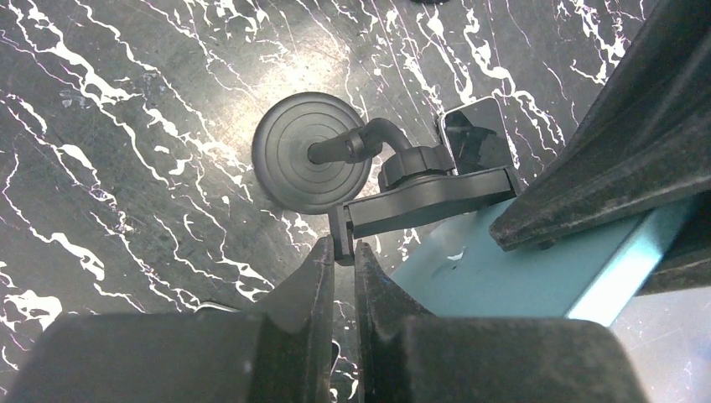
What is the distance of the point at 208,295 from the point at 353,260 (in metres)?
0.246

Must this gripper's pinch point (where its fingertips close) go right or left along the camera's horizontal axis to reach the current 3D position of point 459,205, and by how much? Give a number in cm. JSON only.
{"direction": "right", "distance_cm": 4.5}

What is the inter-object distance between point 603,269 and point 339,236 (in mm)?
90

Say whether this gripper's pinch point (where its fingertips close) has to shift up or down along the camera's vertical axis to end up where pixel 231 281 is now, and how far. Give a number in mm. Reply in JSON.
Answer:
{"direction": "down", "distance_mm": 54}

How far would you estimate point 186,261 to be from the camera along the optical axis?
1.074ft

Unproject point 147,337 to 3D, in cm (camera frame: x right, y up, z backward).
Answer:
(-1.8, -1.2, -3.2)

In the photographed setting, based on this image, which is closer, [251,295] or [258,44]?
[258,44]

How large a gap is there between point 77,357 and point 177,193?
0.317 metres

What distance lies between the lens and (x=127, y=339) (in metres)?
0.032

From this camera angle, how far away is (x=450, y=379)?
0.098ft

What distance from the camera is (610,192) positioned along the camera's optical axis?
2.65 inches

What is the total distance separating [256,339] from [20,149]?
363mm

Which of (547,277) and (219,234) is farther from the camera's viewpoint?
(219,234)

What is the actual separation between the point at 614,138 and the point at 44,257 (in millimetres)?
384

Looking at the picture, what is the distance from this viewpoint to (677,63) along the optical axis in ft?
0.260

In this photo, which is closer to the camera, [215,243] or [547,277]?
[547,277]

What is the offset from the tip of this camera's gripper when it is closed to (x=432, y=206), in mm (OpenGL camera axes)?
(33, 17, 13)

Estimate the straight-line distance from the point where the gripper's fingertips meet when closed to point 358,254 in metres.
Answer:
0.028

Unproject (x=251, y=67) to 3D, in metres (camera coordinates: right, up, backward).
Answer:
(-0.087, 0.124, -0.325)

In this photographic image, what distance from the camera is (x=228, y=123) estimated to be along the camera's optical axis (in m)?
0.325

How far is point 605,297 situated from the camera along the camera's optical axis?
62mm

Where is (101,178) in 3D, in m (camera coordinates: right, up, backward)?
(-0.208, 0.023, -0.303)

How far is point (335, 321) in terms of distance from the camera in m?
0.371

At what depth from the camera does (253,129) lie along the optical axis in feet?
1.088

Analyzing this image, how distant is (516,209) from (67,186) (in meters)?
0.344
